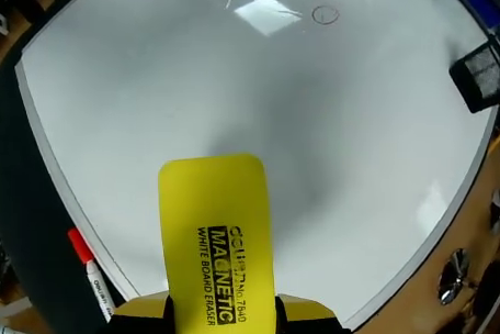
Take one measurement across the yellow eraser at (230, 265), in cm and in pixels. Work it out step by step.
True size ≈ 4.6 cm
Opposite edges: (167, 271), (272, 262)
Apparent size = sqrt((272 - 167)^2 + (271 - 262)^2) = 105 px
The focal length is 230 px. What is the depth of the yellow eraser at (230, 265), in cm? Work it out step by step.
Depth = focal length * true size / apparent size = 230 * 4.6 / 105 = 10.1 cm
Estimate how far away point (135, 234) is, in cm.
19.4
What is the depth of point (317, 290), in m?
0.183
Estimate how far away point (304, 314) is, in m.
0.082
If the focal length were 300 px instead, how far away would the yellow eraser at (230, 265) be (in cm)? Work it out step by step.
Depth = focal length * true size / apparent size = 300 * 4.6 / 105 = 13.1 cm
